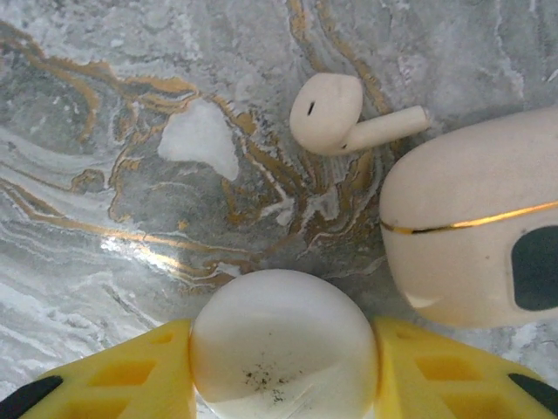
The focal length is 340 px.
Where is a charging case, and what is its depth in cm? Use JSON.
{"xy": [469, 200], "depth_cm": 6.4}
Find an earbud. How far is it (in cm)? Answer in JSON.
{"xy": [326, 109], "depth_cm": 7.0}
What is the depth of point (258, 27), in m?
0.078
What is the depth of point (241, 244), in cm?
9.4
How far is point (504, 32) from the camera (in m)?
0.075
